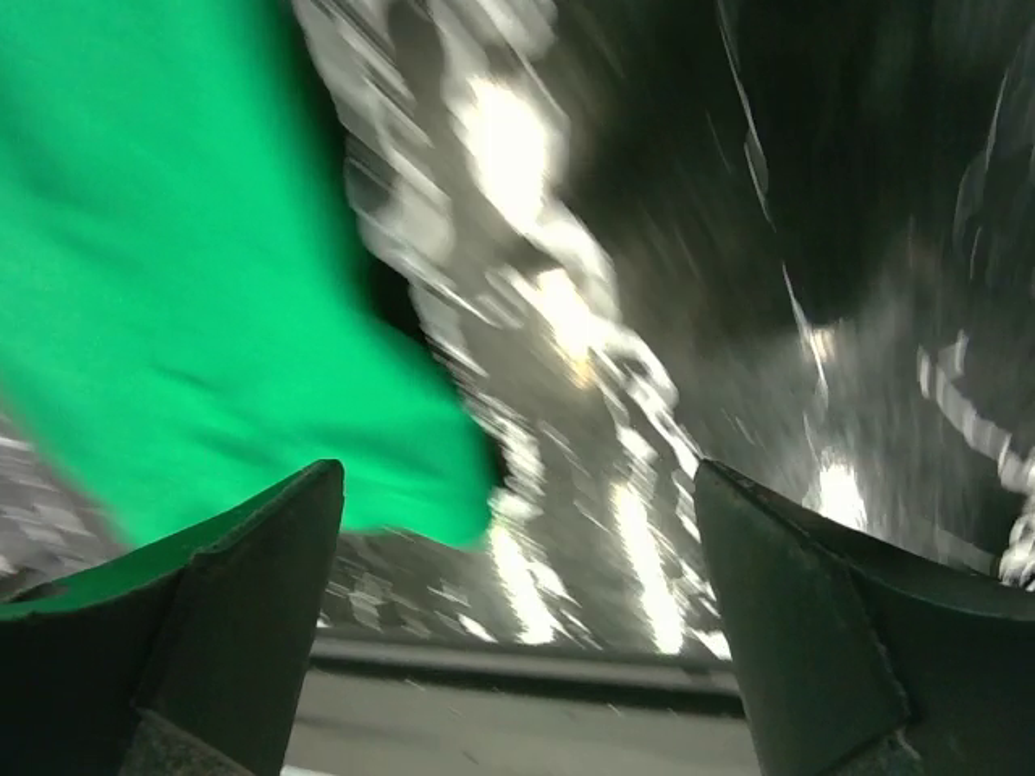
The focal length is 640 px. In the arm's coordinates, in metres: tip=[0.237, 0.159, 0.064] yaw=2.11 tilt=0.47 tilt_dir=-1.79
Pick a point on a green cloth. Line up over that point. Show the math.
Green cloth: at (196, 348)
Spot straight below the gripper: (578, 371)
Gap right in the picture ≈ -0.135 m
Gap up in the picture ≈ -0.008 m (measured parallel to the ground, though from here the point appears above the landing spot)
Picture right, in the arm's axes = (cos(yaw), sin(yaw)) = (cos(2.11), sin(2.11)) = (-0.513, 0.858)
Picture up, in the arm's axes = (-sin(yaw), cos(yaw)) = (-0.858, -0.513)
Move = gap right × picture right + gap up × picture up = -0.135 × (-0.513, 0.858) + (-0.008) × (-0.858, -0.513) = (0.076, -0.112) m
Goal = tip + move = (0.237, 0.159) + (0.076, -0.112) = (0.313, 0.047) m
Distance to move = √(0.076² + (-0.112)²) = 0.135 m
Lined up to begin with (within 0.02 m)? 0.135 ≥ 0.02, so no
